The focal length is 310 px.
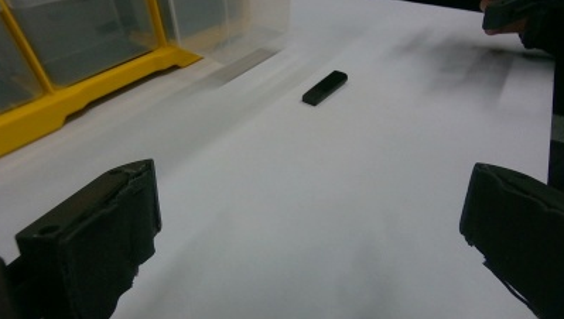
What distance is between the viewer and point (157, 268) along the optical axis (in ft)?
0.55

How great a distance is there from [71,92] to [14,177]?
8.6 cm

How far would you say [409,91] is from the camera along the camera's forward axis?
314mm

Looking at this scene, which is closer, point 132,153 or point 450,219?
point 450,219

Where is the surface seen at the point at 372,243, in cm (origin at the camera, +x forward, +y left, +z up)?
(18.1, -5.4, -5.0)

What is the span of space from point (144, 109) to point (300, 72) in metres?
0.17

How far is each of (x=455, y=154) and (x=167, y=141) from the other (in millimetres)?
232

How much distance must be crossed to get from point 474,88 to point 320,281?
10.83 inches

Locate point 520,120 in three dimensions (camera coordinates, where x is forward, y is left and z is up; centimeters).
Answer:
(27.5, -21.6, 3.5)

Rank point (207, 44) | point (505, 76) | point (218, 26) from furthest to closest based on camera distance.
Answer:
point (505, 76) > point (207, 44) > point (218, 26)

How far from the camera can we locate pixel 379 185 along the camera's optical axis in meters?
0.22

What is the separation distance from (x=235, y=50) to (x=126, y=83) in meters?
0.12

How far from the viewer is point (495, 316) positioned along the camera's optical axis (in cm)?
15.1

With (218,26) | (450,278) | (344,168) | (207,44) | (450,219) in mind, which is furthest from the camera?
(207,44)

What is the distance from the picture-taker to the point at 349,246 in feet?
0.59

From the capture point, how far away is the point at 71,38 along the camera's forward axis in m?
0.26

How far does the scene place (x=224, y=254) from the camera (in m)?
0.17

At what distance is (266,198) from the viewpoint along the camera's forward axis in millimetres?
207

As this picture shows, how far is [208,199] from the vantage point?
20.6cm

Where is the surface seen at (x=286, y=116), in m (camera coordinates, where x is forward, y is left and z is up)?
(0.280, -0.004, 0.039)

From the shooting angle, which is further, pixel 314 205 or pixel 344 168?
pixel 344 168

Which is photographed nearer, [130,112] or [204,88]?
[130,112]

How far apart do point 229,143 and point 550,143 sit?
268mm
